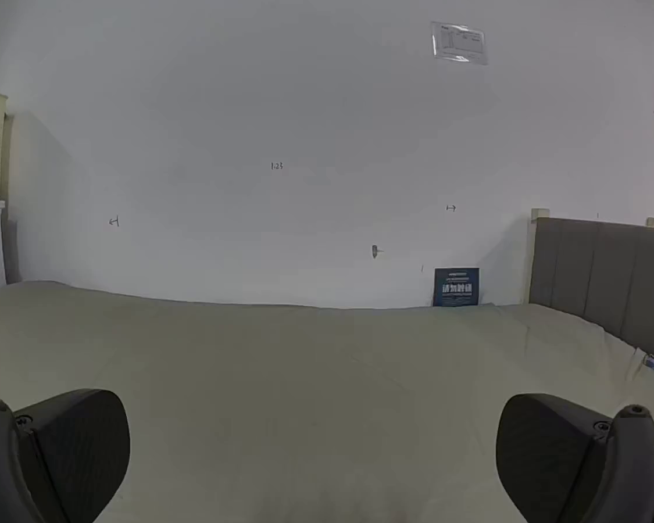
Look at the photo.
more remote of pixel (138,479) and pixel (304,191) = pixel (304,191)
point-to-point distance pixel (593,187)–pixel (304,191) = 119.3 cm
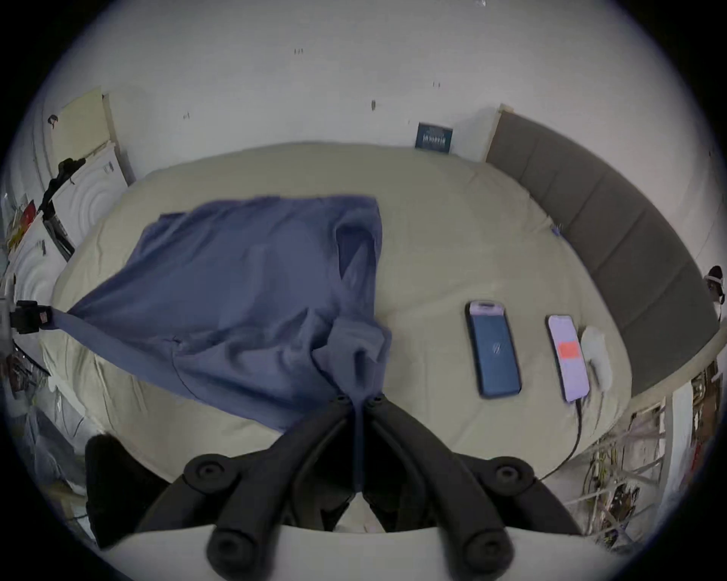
more remote of pixel (393,292) and pixel (506,200) = pixel (506,200)
point-to-point distance pixel (523,152)–pixel (506,200) = 30.9 cm
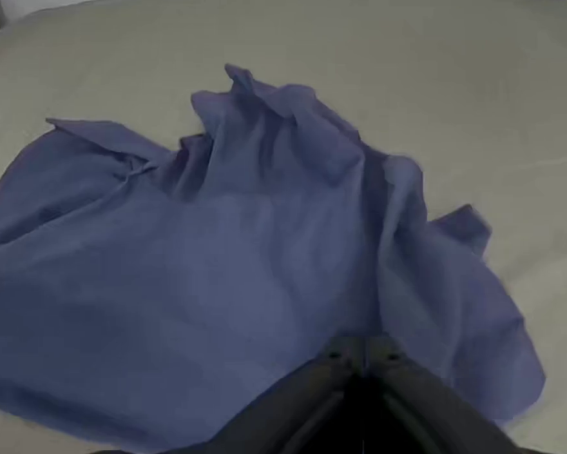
more remote of pixel (524,91) and pixel (441,340) = pixel (524,91)
point-to-point distance pixel (553,397)–pixel (441,340) = 9.8 cm
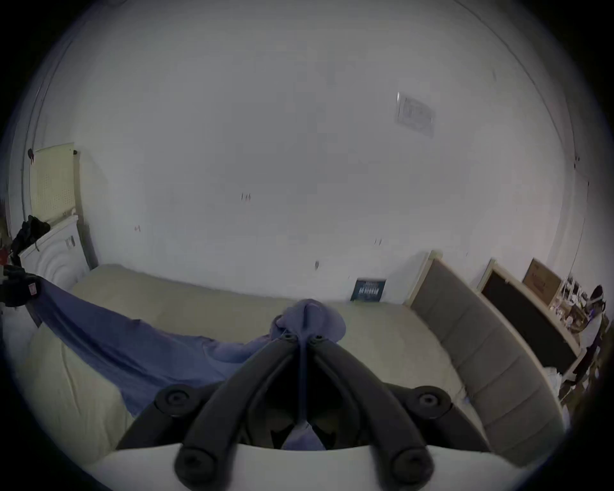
more remote of pixel (239,323) and pixel (378,364) = pixel (239,323)
point-to-point distance pixel (403,201)–pixel (257,152) = 64.6 cm
